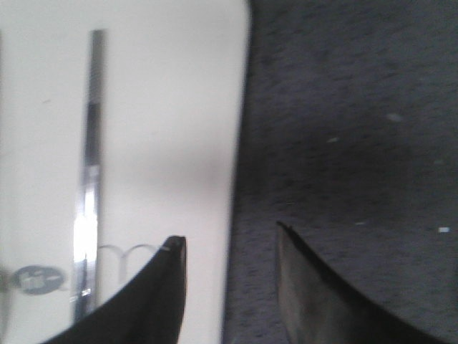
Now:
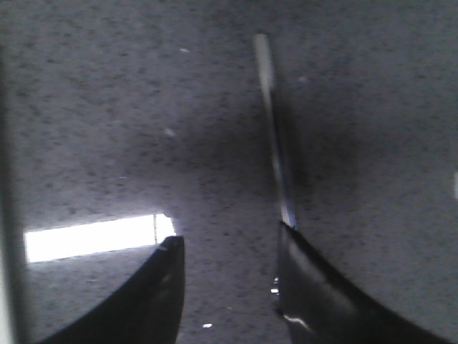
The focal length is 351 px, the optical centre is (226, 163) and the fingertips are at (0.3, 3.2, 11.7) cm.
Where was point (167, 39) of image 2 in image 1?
[413, 22]
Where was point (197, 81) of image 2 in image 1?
[434, 68]
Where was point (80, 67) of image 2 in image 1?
[325, 40]
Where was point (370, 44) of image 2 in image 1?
out of view
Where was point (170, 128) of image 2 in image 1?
[397, 113]
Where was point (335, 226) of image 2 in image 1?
out of view
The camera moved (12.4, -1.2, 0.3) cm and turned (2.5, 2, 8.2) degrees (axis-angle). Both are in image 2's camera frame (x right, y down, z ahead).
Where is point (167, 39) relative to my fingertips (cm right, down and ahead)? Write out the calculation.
In image 1: (413, 22)
Lens distortion: small
Corrected for the turn = (413, 22) rotated by (-2.5, -2, -8.2) degrees = (374, 18)
Disparity in x = 374 - 167 = 207 px
Pixels from centre = 374 - 226 = 148 px
Depth = (focal length · move right - pixels from centre · move ahead) / disparity = (351 · 12.4 - 148 · 0.3) / 207 = (4352.4 - 44.4) / 207 = 4308 / 207 = 20.8 cm
Right of the camera = (x - centre x) · depth / focal length = (167 - 226) · 20.8 / 351 = -3.5 cm
Down from the camera = (y - centre y) · depth / focal length = (39 - 163) · 20.8 / 351 = -7.3 cm
From the fingertips = (right, down, depth) - fingertips = (-3.5, -7.3, 20.8) - (0.3, 3.2, 11.7) = (-3.8, -10.5, 9.1) cm
Would the fingertips close on that exact spot? no
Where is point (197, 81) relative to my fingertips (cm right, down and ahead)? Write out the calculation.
In image 1: (434, 68)
Lens distortion: small
Corrected for the turn = (434, 68) rotated by (-2.5, -2, -8.2) degrees = (401, 59)
Disparity in x = 401 - 197 = 204 px
Pixels from centre = 401 - 226 = 175 px
Depth = (focal length · move right - pixels from centre · move ahead) / disparity = (351 · 12.4 - 175 · 0.3) / 204 = (4352.4 - 52.5) / 204 = 4299.9 / 204 = 21.1 cm
Right of the camera = (x - centre x) · depth / focal length = (197 - 226) · 21.1 / 351 = -1.7 cm
Down from the camera = (y - centre y) · depth / focal length = (81 - 163) · 21.1 / 351 = -4.9 cm
From the fingertips = (right, down, depth) - fingertips = (-1.7, -4.9, 21.1) - (0.3, 3.2, 11.7) = (-2.0, -8.1, 9.4) cm
Would the fingertips close on that exact spot? no
